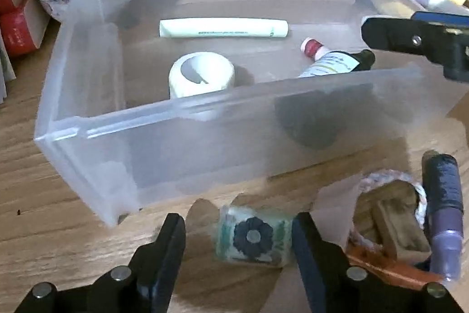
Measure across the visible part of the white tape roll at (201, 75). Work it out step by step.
True size ~ 3.9 cm
Edge pixels: (168, 78), (235, 67)
Size in the image = sqrt((235 - 168)**2 + (78 - 67)**2) = 68 px
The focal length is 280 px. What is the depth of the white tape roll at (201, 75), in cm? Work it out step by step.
Distance from the camera = focal length * true size / size in the image = 280 * 3.9 / 68 = 16.1 cm
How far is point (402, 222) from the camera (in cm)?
13.0
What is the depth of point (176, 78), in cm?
14.8
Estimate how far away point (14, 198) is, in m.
0.126
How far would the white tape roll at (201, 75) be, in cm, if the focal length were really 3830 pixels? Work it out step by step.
Distance from the camera = focal length * true size / size in the image = 3830 * 3.9 / 68 = 219.7 cm
